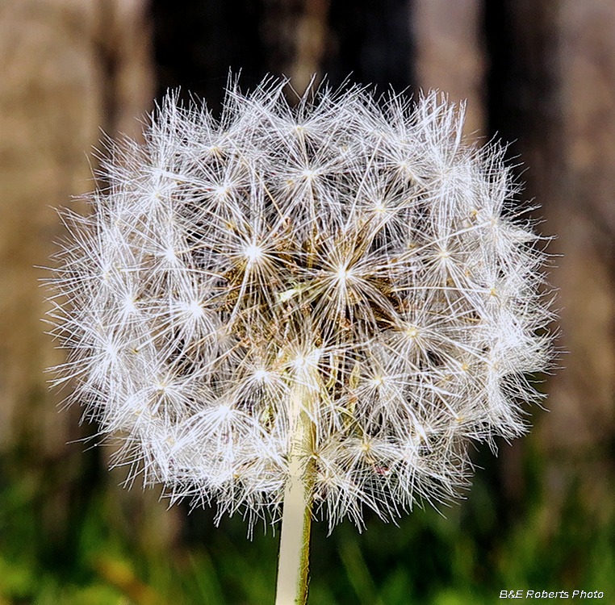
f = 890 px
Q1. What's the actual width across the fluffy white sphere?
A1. 44mm.

